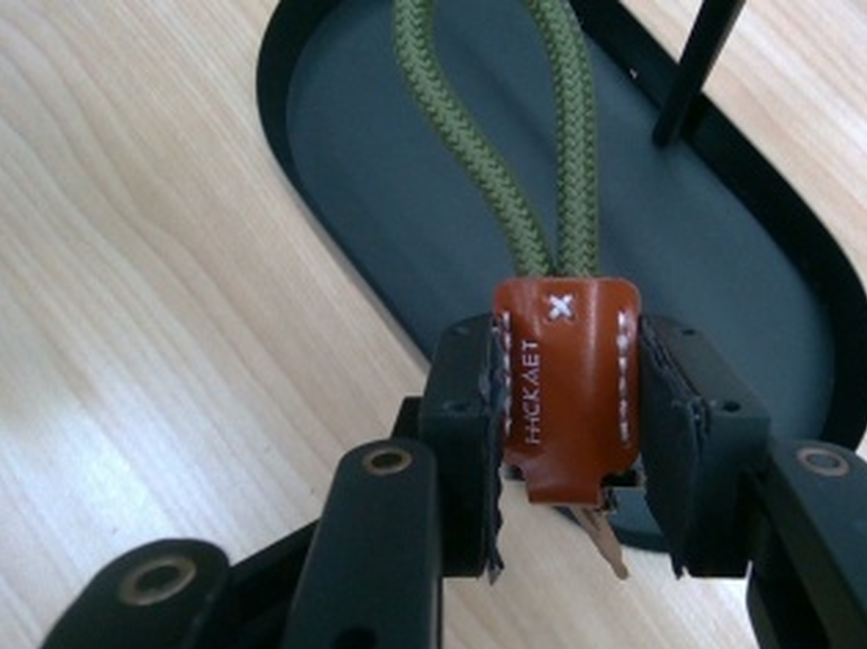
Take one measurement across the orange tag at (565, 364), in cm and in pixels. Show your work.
Actual size: about 3.4 cm
Opposite edges: (565, 279), (565, 504)
Size in pixels = 504 - 279 = 225 px
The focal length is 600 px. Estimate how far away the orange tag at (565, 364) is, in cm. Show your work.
Depth = focal length * actual size / size in pixels = 600 * 3.4 / 225 = 9.1 cm
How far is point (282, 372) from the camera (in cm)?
25.7
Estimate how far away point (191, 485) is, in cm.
25.1
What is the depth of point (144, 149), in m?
0.274
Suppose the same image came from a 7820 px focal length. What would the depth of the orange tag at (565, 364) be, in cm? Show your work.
Depth = focal length * actual size / size in pixels = 7820 * 3.4 / 225 = 118.2 cm
